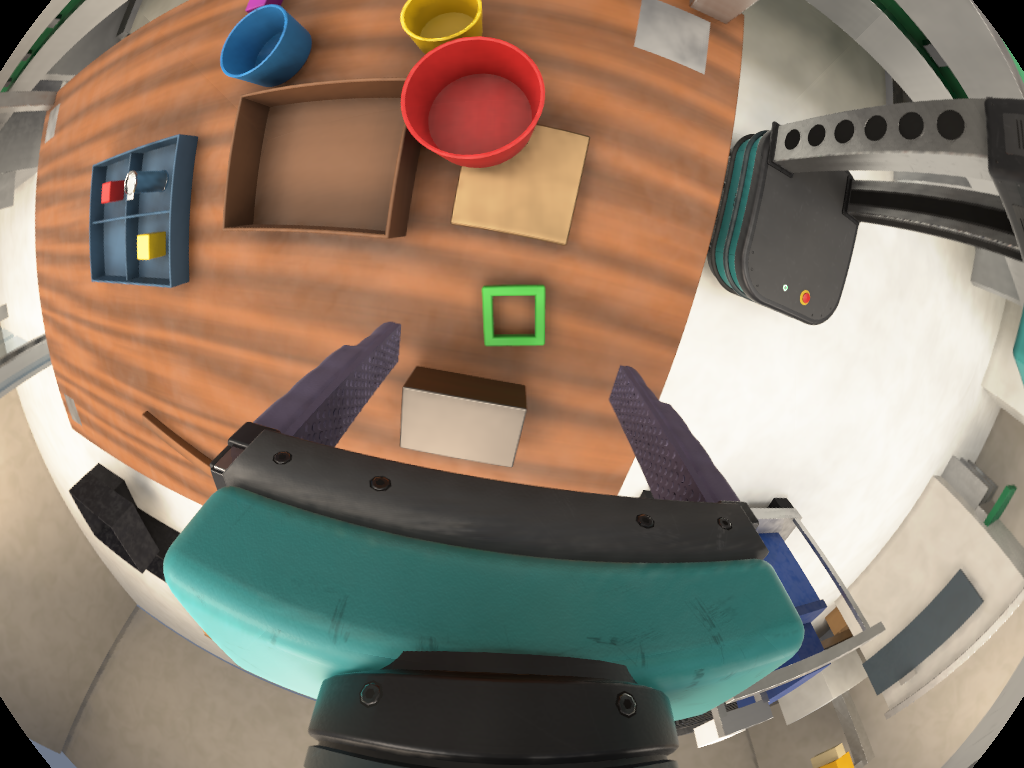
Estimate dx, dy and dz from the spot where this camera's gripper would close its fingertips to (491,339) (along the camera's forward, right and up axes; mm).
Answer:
(85, -15, 24)

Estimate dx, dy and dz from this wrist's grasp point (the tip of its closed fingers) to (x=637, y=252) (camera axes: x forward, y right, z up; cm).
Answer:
(6.2, 10.5, 9.5)

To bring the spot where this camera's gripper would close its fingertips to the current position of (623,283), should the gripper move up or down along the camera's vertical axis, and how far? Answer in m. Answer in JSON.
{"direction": "up", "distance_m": 0.071}

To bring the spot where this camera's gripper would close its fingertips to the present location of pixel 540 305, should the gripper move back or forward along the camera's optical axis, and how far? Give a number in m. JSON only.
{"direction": "forward", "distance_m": 0.073}

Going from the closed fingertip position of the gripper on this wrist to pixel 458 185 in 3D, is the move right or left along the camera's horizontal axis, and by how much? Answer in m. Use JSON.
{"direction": "left", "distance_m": 0.038}

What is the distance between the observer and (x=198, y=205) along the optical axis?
23.8 centimetres

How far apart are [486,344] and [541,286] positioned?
0.065 m

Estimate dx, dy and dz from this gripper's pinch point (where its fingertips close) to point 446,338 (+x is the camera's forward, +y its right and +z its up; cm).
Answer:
(9.6, -5.4, 2.6)

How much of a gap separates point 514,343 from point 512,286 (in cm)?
4.7

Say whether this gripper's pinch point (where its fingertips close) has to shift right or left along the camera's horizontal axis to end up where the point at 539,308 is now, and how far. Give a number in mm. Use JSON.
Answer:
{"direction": "right", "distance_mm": 24}

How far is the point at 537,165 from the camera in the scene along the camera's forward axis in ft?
0.758

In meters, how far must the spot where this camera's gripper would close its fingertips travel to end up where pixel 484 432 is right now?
0.099

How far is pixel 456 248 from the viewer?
0.271 meters

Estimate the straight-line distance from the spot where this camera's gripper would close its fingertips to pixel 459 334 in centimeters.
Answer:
10.7

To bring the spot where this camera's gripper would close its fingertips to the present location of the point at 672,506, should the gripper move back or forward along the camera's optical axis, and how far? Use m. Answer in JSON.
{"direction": "back", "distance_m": 0.128}

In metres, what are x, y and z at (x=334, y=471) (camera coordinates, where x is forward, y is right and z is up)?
(0.069, -0.038, -0.019)

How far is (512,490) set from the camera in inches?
3.02

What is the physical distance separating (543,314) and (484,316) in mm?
47

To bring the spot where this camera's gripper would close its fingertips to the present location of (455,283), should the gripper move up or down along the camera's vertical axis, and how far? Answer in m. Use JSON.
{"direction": "up", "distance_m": 0.069}

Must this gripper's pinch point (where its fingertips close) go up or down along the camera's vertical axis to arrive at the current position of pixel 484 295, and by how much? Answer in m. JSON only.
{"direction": "up", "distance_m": 0.057}
